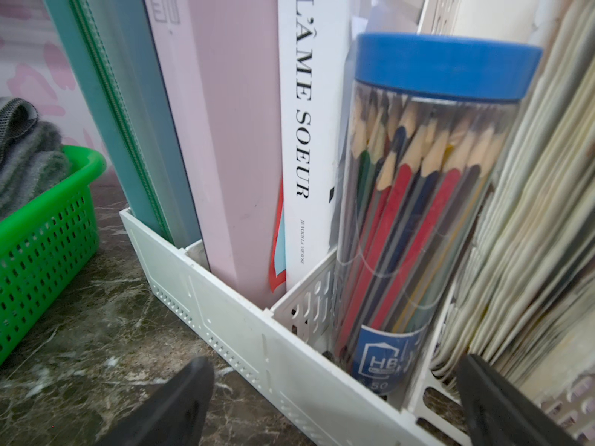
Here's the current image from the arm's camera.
Looking down the gripper's axis, the fingertips are behind the basket at column 32, row 242 by 4 in.
The separation between the fingertips and the blue-lidded pencil jar at column 424, row 196 measures 3 in.
Compared with the jaws, the basket at column 32, row 242 is off to the left.
